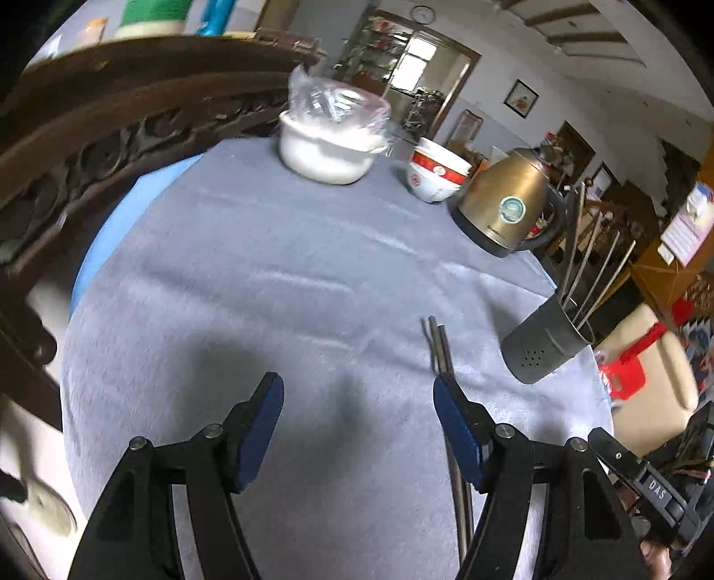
Locate the gold kettle with one point. Answer "missing" if you can't see it. 509,201
Find the distance between the surface at 583,223 and the camera. ~2275 millimeters
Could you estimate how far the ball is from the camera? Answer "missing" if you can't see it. missing
Point to a dark grey utensil holder. Answer "missing" if you can't see it. 542,346
